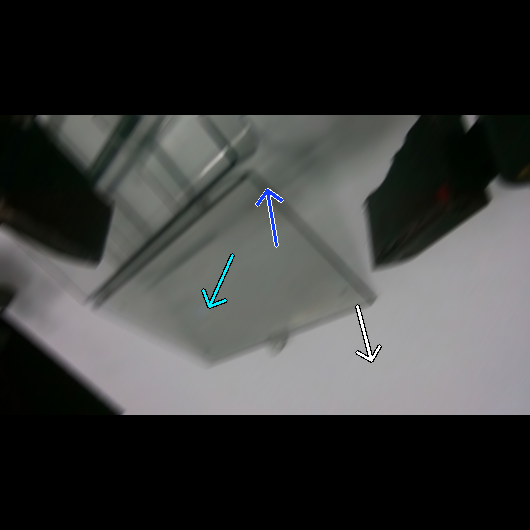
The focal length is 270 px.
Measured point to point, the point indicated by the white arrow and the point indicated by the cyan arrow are 146mm apart.
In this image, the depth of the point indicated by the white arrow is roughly 222mm.
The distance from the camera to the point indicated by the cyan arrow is 246mm.
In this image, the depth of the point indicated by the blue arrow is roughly 174mm.
